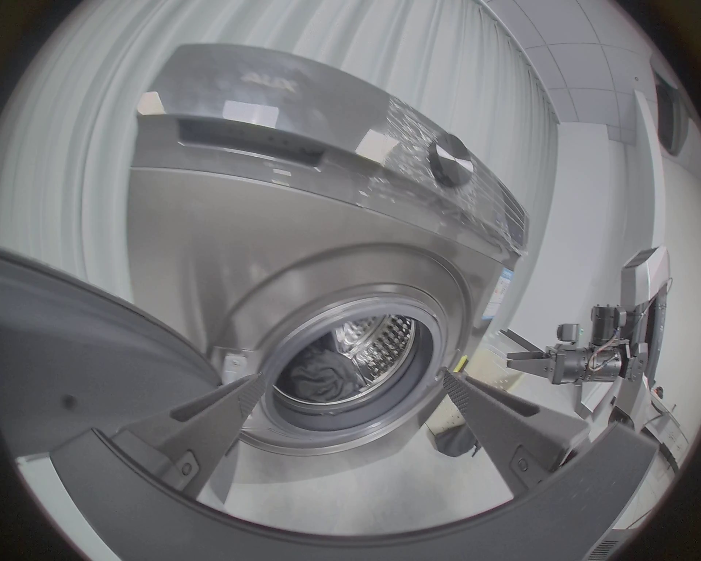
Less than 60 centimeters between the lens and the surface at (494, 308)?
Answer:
yes
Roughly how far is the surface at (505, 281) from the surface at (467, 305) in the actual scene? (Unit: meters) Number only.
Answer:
0.128
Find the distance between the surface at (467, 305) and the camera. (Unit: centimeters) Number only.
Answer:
29.8
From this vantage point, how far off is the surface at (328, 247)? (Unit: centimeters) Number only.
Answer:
17.2
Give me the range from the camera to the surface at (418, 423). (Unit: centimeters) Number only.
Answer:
44.4
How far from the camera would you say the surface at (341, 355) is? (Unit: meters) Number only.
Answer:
0.480
